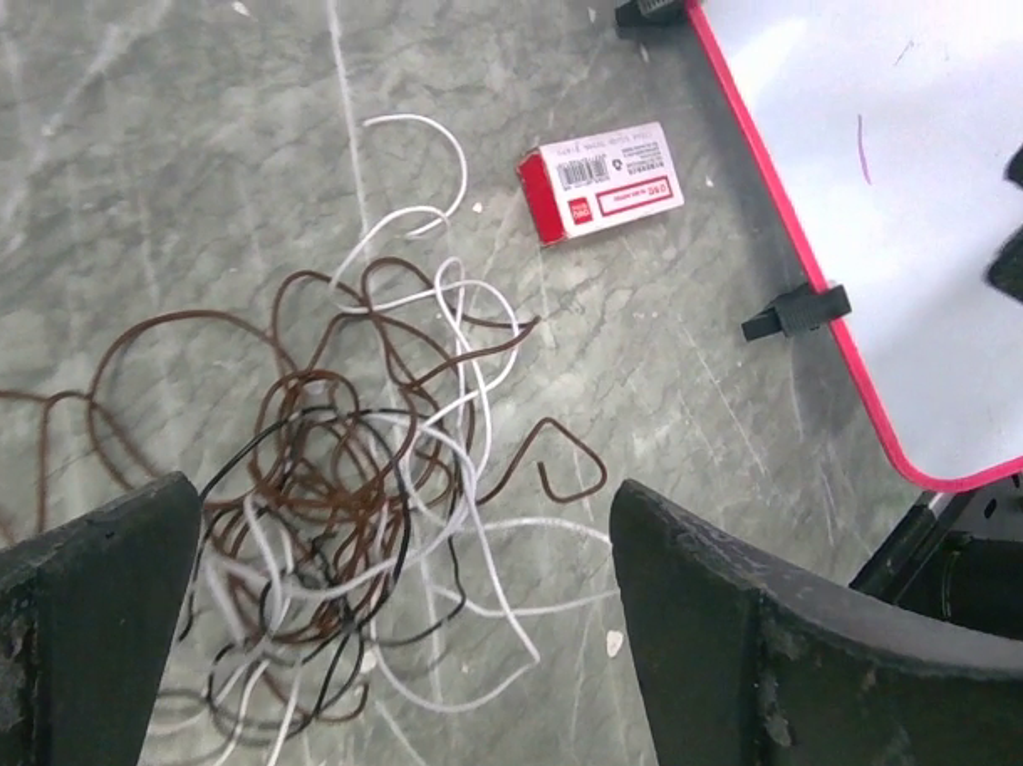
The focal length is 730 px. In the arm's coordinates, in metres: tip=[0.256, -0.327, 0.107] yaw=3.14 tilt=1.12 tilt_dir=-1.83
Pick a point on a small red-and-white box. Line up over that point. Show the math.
Small red-and-white box: pixel (597, 180)
Where the gripper would land: (273, 504)
Gap right in the picture ≈ 0.120 m
Gap up in the picture ≈ 0.131 m
Picture right, in the arm's axes = (cos(yaw), sin(yaw)) = (cos(3.14), sin(3.14)) = (-1.000, 0.002)
Picture up, in the arm's axes = (-sin(yaw), cos(yaw)) = (-0.002, -1.000)
Move = gap right * picture right + gap up * picture up = 0.120 * (-1.000, 0.002) + 0.131 * (-0.002, -1.000) = (-0.120, -0.131) m
Target = tip + move = (0.256, -0.327) + (-0.120, -0.131) = (0.136, -0.458) m
Length of the move = sqrt((-0.120)^2 + (-0.131)^2) = 0.178 m
Lined up to begin with (within 0.02 m)? 0.178 >= 0.02, so no
